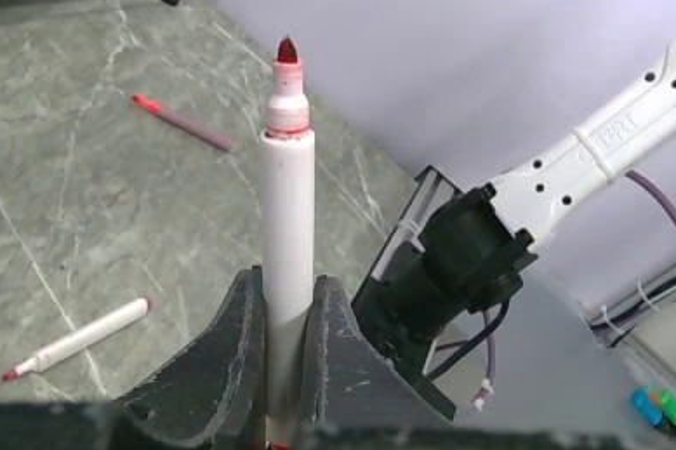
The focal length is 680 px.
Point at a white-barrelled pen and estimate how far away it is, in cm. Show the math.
Location: (129, 313)
Edge pixels: (4, 379), (152, 302)
Span in the image = sqrt((152 - 4)**2 + (379 - 302)**2) = 167 px
Physical span ~ 10.8 cm
Depth = focal length * physical span / span in the image = 680 * 10.8 / 167 = 44.0 cm
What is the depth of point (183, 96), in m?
0.661
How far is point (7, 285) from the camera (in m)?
0.418
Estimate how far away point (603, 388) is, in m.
0.770
